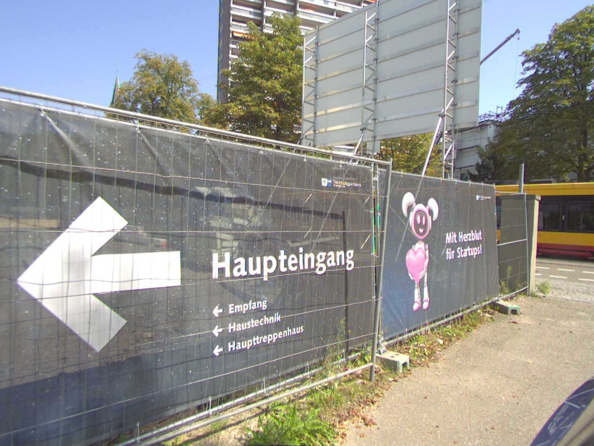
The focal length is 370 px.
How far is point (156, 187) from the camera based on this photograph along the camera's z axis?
7.31 ft

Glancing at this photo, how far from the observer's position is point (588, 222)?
1643cm

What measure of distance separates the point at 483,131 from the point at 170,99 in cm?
4403

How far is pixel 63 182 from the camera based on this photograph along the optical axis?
6.09ft

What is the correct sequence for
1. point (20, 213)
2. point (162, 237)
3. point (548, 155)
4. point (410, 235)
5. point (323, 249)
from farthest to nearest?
1. point (548, 155)
2. point (410, 235)
3. point (323, 249)
4. point (162, 237)
5. point (20, 213)

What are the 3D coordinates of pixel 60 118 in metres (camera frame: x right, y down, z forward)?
(-1.23, -0.52, 1.85)

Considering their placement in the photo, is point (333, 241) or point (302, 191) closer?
point (302, 191)

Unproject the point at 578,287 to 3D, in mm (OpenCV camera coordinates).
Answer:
(6461, 1434, 8828)

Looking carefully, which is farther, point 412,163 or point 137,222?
point 412,163

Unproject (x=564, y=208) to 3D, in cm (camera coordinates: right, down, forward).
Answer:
(1182, -61, 1688)

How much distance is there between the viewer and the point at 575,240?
16622 millimetres

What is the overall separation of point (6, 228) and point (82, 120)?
0.65m

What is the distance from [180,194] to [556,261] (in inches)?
655

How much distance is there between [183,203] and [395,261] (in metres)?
2.57

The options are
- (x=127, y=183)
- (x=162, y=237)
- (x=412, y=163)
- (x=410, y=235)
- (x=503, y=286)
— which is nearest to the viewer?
(x=127, y=183)

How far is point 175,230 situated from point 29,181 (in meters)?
0.79

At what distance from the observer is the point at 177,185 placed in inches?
89.4

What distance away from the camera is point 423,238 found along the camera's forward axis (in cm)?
453

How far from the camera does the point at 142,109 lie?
6.20 feet

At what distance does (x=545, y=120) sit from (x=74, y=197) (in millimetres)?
26669

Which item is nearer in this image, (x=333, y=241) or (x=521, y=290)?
(x=333, y=241)

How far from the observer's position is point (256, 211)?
2.74 metres

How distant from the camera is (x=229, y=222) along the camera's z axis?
8.48ft
